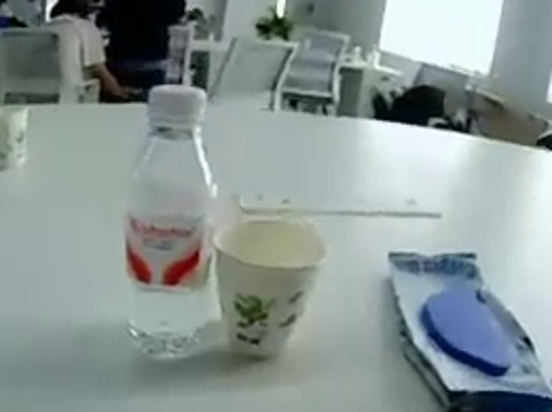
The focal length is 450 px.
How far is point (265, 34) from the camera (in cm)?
340.0
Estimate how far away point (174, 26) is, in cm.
247.0
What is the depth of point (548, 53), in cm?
218.9
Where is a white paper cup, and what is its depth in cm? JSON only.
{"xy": [252, 267], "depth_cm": 27.1}
